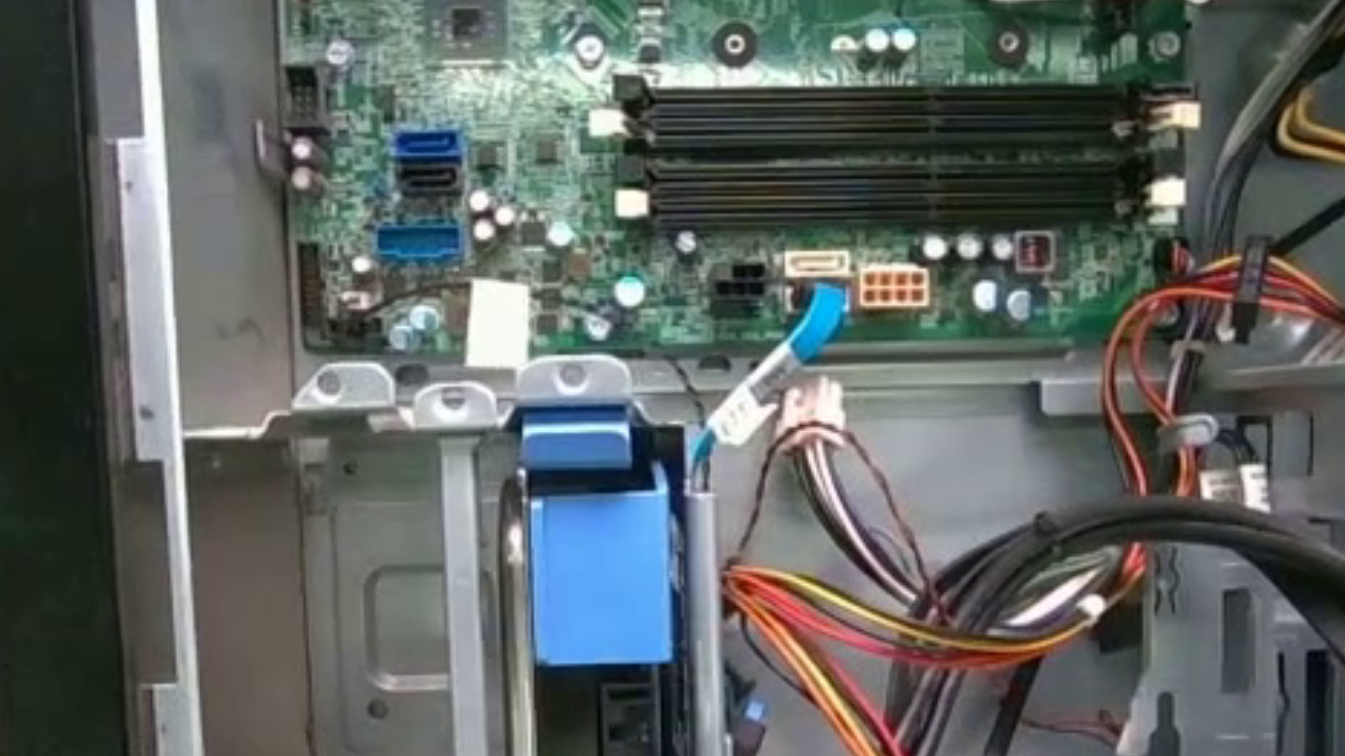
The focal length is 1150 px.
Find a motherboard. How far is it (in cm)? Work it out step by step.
Position in the image: (656, 70)
Opposite edges: (284, 84), (1182, 71)
Size in the image = sqrt((1182 - 284)^2 + (84 - 71)^2) = 898 px
Real size ≈ 24.5 cm
Distance = focal length * real size / size in the image = 1150 * 24.5 / 898 = 31.4 cm
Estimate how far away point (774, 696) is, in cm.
33.2
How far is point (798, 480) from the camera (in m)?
0.315
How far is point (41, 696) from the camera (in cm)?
15.7
